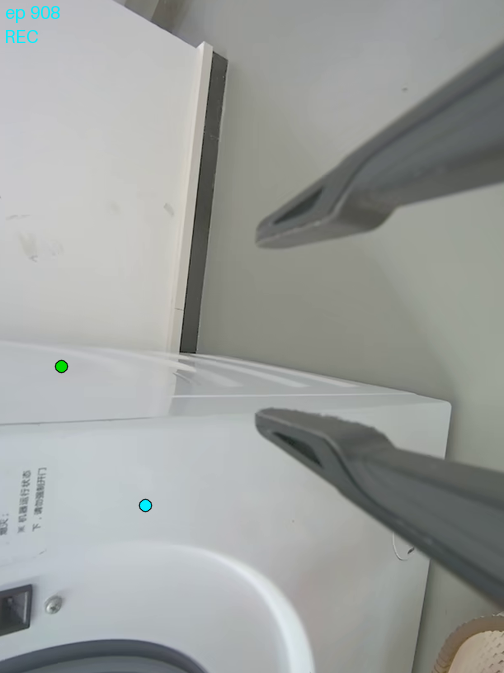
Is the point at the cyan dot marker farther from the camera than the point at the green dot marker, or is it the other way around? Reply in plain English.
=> The point at the green dot marker sits farther back.
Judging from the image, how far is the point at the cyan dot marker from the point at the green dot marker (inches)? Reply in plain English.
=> It comes to 9.0 inches.
